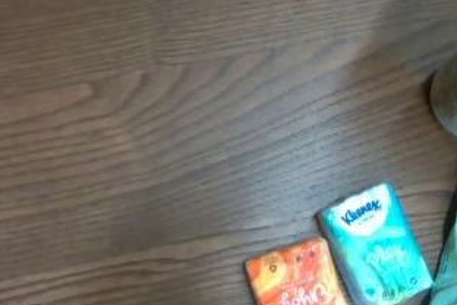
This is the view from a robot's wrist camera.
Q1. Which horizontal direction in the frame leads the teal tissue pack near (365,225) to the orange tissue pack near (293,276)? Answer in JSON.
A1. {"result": "left"}

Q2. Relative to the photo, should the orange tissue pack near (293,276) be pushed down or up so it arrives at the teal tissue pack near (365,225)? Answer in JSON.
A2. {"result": "up"}

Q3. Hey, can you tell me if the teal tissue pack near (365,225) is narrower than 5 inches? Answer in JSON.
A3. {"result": true}

